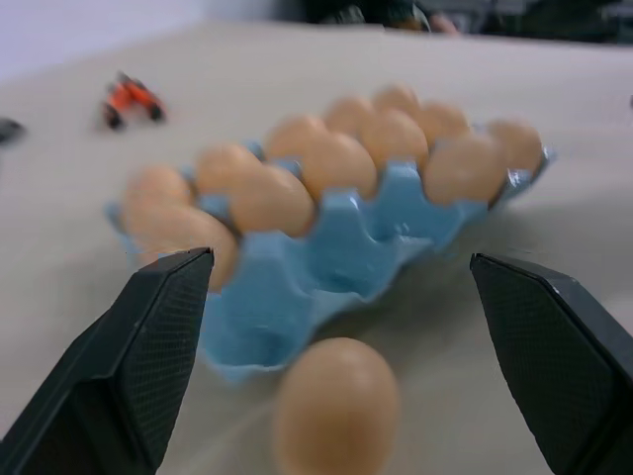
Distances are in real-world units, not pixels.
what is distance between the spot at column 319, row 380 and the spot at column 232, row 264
around 7.5cm
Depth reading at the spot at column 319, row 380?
around 11.9cm
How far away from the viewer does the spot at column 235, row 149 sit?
around 23.1cm
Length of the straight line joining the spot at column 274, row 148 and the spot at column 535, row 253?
around 16.6cm
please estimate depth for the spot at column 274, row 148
around 24.8cm
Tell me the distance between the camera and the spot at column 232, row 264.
around 17.5cm
